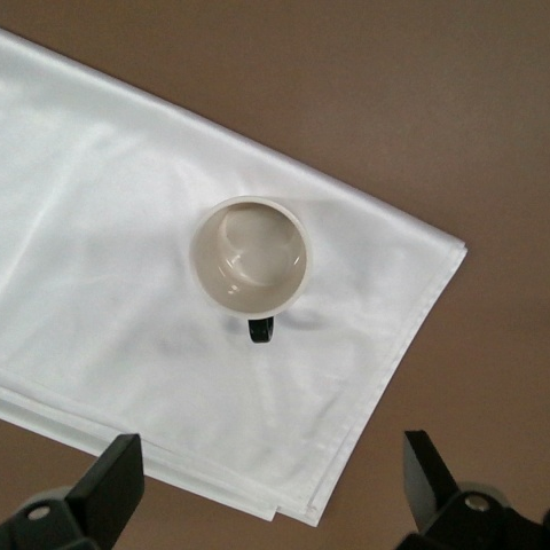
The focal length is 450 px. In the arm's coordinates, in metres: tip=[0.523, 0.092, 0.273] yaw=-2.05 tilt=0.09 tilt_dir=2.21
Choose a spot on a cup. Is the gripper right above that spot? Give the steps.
Cup: pixel (250, 246)
Spot straight below the gripper: (298, 294)
Error right in the image ≈ -0.048 m
Error up in the image ≈ 0.035 m
Image right, in the arm's axes = (cos(yaw), sin(yaw)) = (cos(-2.05), sin(-2.05)) = (-0.461, -0.887)
Image up, in the arm's axes = (-sin(yaw), cos(yaw)) = (0.887, -0.461)
Move = error right × image right + error up × image up = -0.048 × (-0.461, -0.887) + 0.035 × (0.887, -0.461) = (0.053, 0.026) m
New position = tip + move = (0.523, 0.092) + (0.053, 0.026) = (0.576, 0.118) m
Distance to move = √(0.053² + 0.026²) = 0.059 m
Lined up (within 0.02 m)? 0.059 ≥ 0.02, so no
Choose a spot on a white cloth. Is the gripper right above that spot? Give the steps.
White cloth: pixel (77, 331)
Spot straight below the gripper: (298, 294)
Error right in the image ≈ -0.225 m
Error up in the image ≈ -0.050 m
Image right, in the arm's axes = (cos(yaw), sin(yaw)) = (cos(-2.05), sin(-2.05)) = (-0.461, -0.887)
Image up, in the arm's axes = (-sin(yaw), cos(yaw)) = (0.887, -0.461)
Move = error right × image right + error up × image up = -0.225 × (-0.461, -0.887) + (-0.050) × (0.887, -0.461) = (0.059, 0.223) m
New position = tip + move = (0.523, 0.092) + (0.059, 0.223) = (0.582, 0.315) m
Distance to move = √(0.059² + 0.223²) = 0.231 m
Lined up (within 0.02 m)? 0.231 ≥ 0.02, so no
